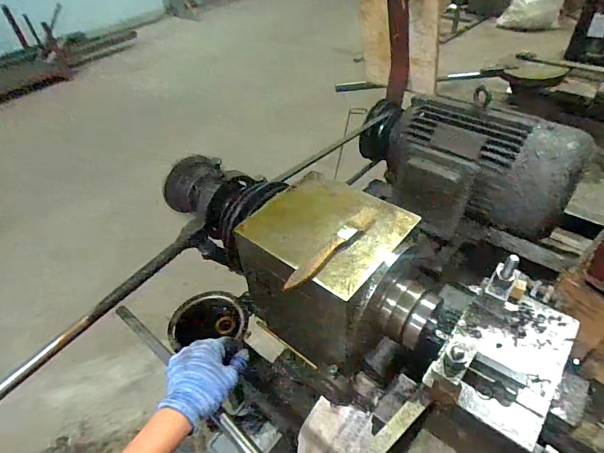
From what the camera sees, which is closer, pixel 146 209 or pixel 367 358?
pixel 367 358

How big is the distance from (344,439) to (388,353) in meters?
0.138

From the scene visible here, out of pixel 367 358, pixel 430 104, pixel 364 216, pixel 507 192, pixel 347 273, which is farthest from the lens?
pixel 430 104

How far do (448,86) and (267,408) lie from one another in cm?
120.9

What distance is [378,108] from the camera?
775 mm

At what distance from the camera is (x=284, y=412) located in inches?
24.49

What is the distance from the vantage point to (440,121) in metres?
0.657

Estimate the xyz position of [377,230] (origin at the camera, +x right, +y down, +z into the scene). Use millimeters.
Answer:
(88, 5, 441)

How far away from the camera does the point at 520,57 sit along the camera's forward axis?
1.200 m

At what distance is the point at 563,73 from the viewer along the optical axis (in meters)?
1.153

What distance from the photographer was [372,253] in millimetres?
418

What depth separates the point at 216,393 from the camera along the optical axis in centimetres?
44.0

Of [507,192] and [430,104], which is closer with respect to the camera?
[507,192]

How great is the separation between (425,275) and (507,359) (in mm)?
269

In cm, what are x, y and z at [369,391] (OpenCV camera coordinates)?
(8.5, 20.9, 47.6)

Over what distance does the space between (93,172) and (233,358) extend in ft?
1.426

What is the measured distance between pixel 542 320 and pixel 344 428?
30.2cm

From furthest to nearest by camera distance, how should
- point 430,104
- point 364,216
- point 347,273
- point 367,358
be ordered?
point 430,104, point 367,358, point 364,216, point 347,273

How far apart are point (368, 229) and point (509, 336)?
20.4 cm

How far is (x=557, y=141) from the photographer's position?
56.5cm

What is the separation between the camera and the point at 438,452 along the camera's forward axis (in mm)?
393

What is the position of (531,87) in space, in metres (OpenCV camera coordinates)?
(0.740, -0.448, 1.216)

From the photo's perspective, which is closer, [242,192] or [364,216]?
[364,216]
